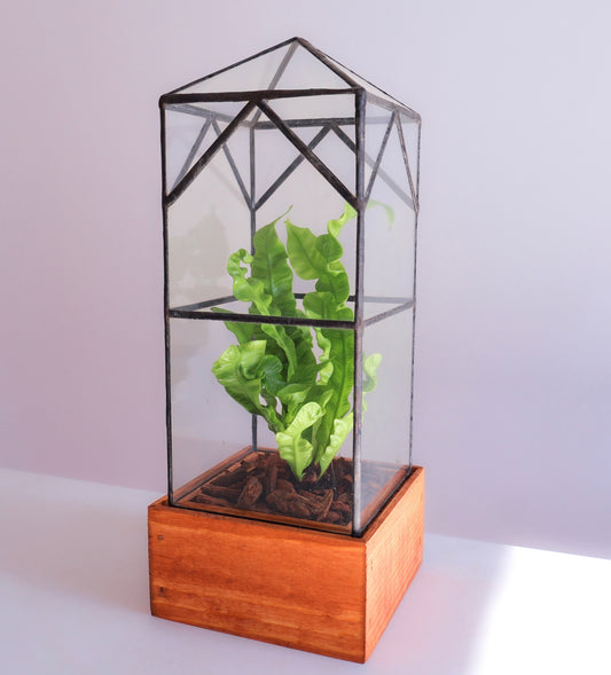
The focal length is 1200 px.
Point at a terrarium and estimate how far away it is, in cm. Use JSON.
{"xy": [288, 295], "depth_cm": 88.1}
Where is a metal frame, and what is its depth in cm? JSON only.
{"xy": [359, 199], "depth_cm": 78.8}
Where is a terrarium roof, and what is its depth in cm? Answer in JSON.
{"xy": [283, 79], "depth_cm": 85.6}
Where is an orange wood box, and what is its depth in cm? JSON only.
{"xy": [287, 574], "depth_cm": 82.1}
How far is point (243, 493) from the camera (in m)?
0.866
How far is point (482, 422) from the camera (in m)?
1.150
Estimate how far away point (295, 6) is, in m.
1.131
